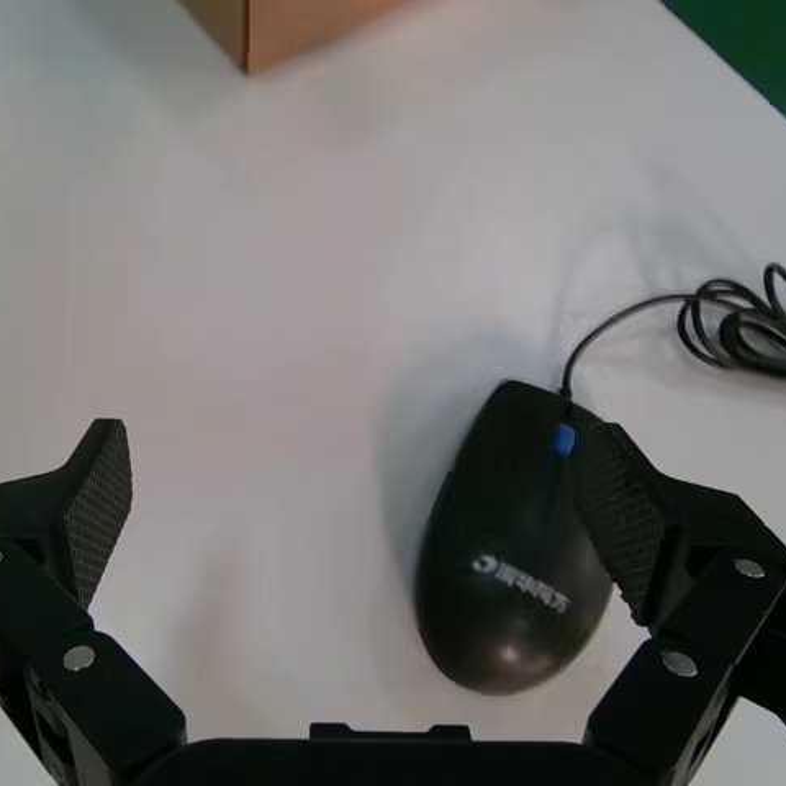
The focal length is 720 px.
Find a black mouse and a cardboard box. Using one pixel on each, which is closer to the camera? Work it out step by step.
Black mouse: pixel (511, 573), depth ≈ 22.9 cm
Cardboard box: pixel (251, 33), depth ≈ 31.9 cm
Comparison: 22.9 < 31.9
Closer: black mouse
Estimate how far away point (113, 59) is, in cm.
32.8
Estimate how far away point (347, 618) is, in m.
0.244
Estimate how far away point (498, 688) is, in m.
0.229
